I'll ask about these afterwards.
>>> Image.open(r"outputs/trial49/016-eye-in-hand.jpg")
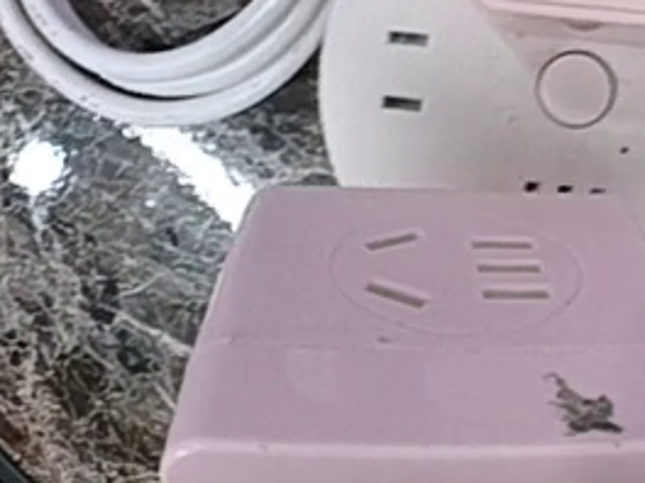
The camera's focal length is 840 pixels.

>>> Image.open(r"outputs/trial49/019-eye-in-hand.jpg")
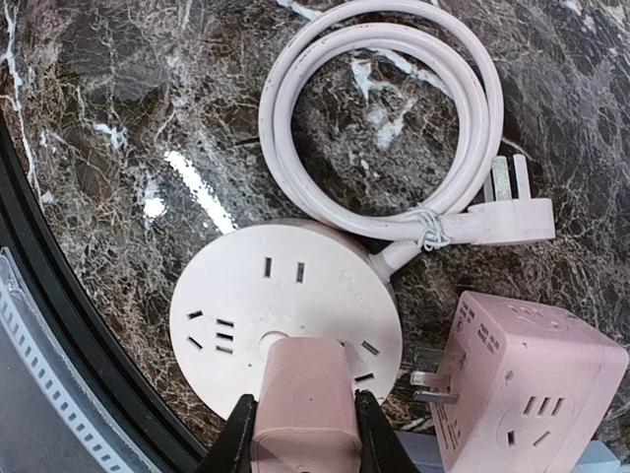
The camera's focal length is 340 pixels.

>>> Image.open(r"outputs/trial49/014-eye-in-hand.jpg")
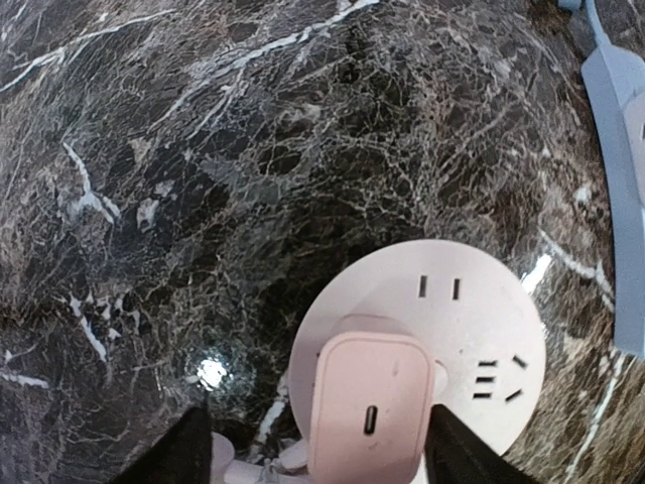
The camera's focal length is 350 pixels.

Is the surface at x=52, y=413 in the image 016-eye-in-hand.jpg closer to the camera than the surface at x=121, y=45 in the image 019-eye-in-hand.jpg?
no
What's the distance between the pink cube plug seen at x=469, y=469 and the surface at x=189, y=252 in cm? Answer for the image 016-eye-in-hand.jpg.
14.8 centimeters
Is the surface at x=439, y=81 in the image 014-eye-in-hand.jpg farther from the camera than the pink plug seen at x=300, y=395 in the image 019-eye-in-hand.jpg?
yes
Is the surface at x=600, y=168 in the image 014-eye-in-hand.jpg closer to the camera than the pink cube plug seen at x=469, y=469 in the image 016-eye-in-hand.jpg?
no
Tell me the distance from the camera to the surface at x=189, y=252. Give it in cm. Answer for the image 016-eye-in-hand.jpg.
21.3 centimeters
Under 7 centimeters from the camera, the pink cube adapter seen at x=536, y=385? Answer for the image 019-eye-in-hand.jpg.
no
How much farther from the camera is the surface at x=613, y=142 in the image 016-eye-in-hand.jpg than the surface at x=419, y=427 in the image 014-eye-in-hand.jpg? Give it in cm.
8.1 centimeters
